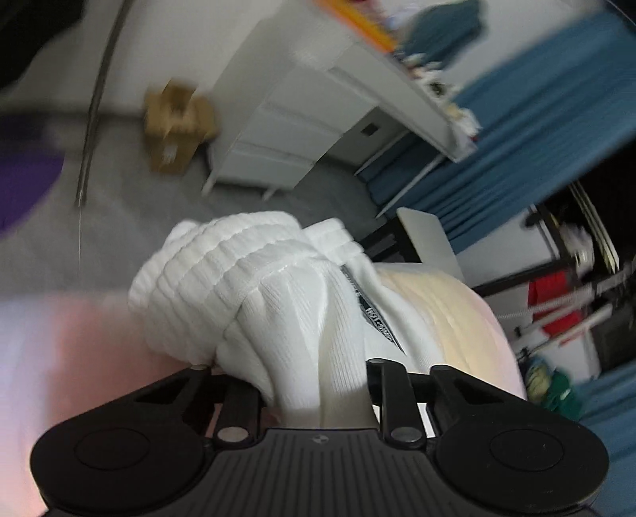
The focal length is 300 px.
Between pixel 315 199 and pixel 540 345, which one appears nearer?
pixel 540 345

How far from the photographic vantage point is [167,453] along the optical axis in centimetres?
5.0

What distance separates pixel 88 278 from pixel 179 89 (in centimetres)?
81.2

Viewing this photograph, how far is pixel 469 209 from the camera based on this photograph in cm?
167.8

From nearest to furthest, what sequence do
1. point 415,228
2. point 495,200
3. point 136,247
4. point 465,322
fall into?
point 465,322
point 136,247
point 415,228
point 495,200

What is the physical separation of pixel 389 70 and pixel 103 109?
3.887 ft

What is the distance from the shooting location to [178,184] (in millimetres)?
1039

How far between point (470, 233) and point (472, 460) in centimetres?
190.5

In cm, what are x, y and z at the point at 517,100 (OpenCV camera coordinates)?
(132.8, -121.4, 141.5)

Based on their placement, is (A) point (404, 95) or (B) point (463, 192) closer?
(A) point (404, 95)

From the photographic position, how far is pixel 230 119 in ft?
3.07

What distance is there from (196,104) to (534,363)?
2.04 m

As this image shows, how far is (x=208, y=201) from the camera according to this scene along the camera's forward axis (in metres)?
1.11

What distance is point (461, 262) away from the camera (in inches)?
71.50

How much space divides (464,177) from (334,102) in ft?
3.78

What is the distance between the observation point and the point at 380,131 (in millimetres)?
1839

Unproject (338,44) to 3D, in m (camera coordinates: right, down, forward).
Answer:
(0.051, -0.716, 0.699)

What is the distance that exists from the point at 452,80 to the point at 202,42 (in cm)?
169.8

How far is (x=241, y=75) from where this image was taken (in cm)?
89.1

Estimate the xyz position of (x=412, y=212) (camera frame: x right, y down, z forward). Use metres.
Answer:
(0.399, -0.295, 1.261)

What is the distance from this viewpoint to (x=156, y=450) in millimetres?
50

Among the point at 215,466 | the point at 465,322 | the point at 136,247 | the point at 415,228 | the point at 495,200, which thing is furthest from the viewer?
the point at 495,200

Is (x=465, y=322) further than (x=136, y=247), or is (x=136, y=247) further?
(x=136, y=247)
